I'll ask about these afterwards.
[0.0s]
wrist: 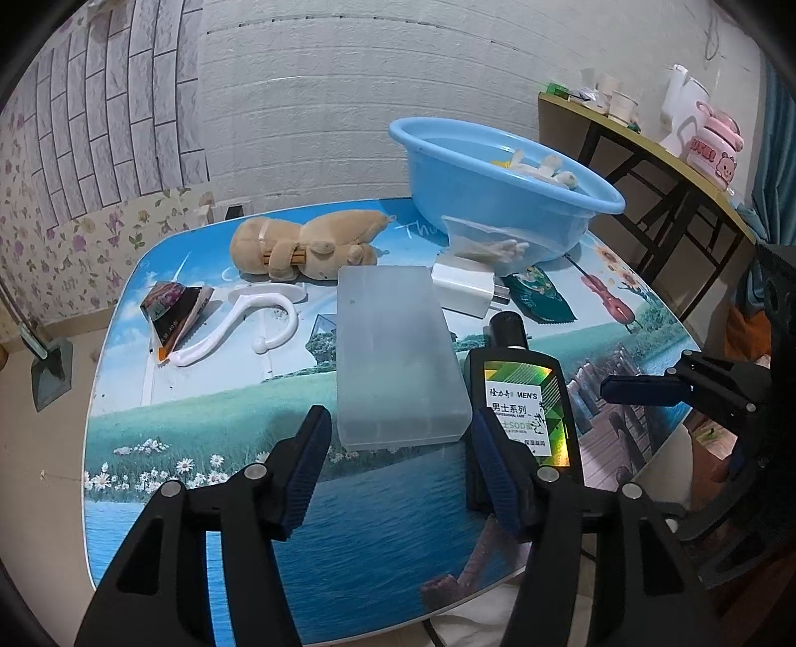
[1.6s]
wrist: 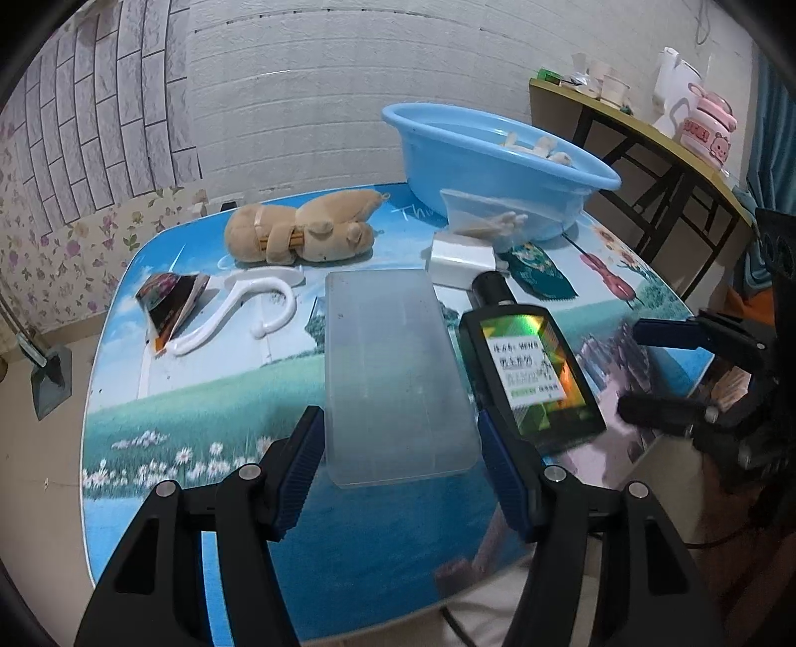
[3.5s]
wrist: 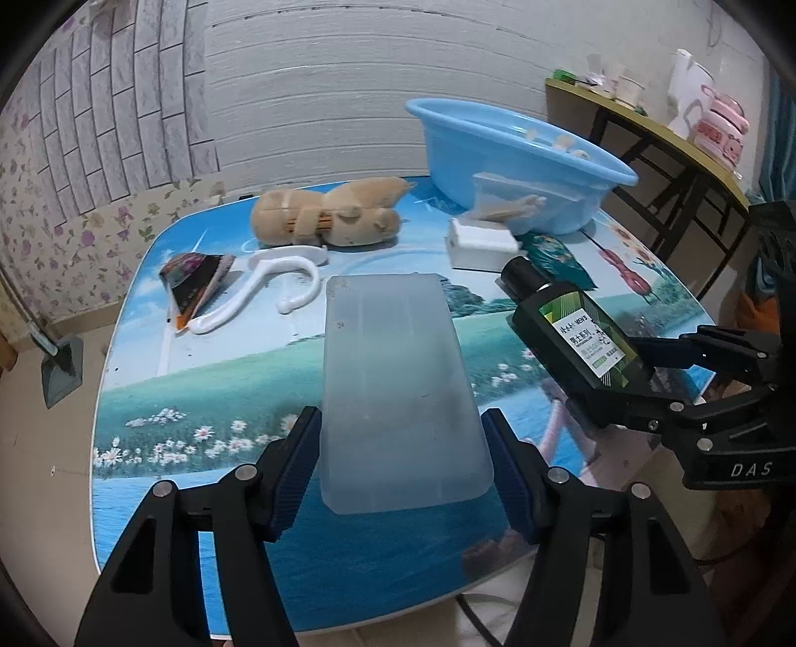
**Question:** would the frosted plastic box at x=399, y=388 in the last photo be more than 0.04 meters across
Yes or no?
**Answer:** yes

